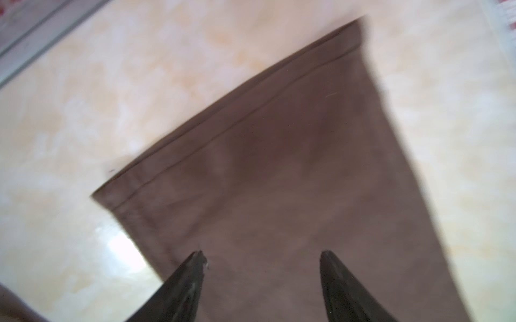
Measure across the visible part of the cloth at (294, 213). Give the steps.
Physical span ≈ 22.4 cm
Edge pixels: (152, 266), (411, 171)
Span in the image = √((411 − 152)² + (266 − 171)²) = 276 px
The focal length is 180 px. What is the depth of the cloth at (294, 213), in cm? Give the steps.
Depth = focal length × physical span ÷ span in the image = 180 × 22.4 ÷ 276 = 14.6 cm
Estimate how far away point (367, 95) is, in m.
0.150
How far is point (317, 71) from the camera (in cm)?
14.0
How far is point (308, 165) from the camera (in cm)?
14.3
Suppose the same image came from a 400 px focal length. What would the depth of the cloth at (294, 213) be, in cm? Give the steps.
Depth = focal length × physical span ÷ span in the image = 400 × 22.4 ÷ 276 = 32.5 cm
